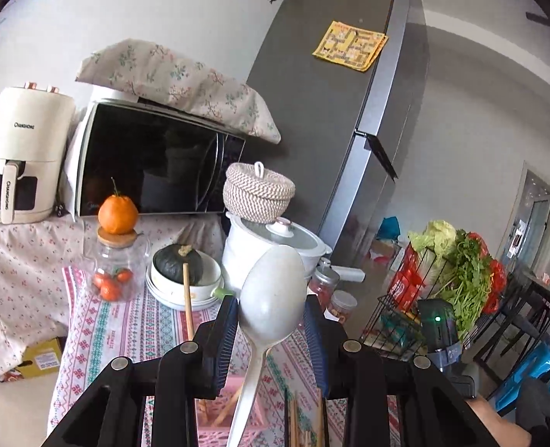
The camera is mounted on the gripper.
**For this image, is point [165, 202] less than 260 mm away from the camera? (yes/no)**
No

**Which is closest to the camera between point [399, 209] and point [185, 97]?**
Point [185, 97]

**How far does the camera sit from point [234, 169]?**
527 mm

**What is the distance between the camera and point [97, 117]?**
334 mm

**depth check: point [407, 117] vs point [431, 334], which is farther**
Point [407, 117]

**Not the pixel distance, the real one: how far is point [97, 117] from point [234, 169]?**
332 mm

